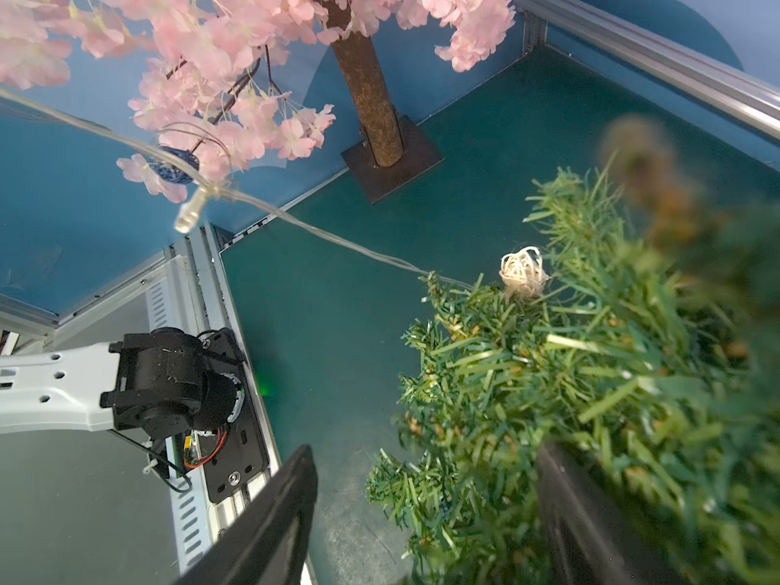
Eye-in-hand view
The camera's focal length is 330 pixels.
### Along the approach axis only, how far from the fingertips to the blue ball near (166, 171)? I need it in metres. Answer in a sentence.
Ignoring sideways offset, the blue ball near (166, 171) is ahead of the fingertips along the approach axis by 0.288 metres.

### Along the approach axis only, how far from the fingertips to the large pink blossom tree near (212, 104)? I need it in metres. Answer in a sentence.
Ignoring sideways offset, the large pink blossom tree near (212, 104) is ahead of the fingertips along the approach axis by 0.306 metres.

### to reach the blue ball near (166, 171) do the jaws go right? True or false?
False.

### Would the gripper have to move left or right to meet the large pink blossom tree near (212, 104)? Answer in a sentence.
Compared with the jaws, the large pink blossom tree near (212, 104) is off to the left.

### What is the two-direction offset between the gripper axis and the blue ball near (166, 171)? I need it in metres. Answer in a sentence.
In the tool frame, pointing the fingers straight at the blue ball near (166, 171) calls for a shift of 0.263 metres to the left and 0.028 metres up.

